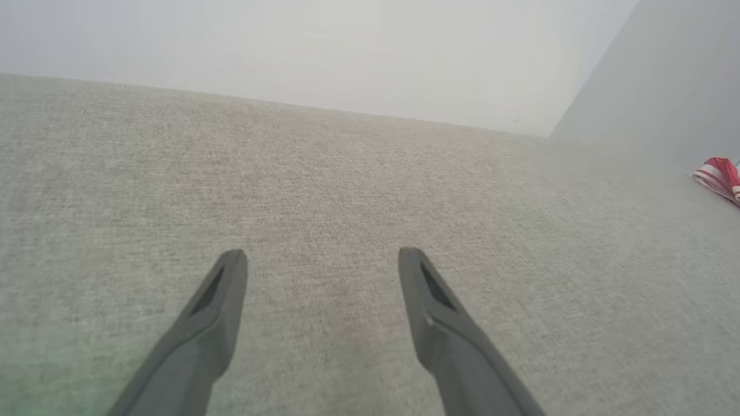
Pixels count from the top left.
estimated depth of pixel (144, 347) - 10.4 cm
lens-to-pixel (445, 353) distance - 8.0 cm
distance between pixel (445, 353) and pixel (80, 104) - 22.5 cm
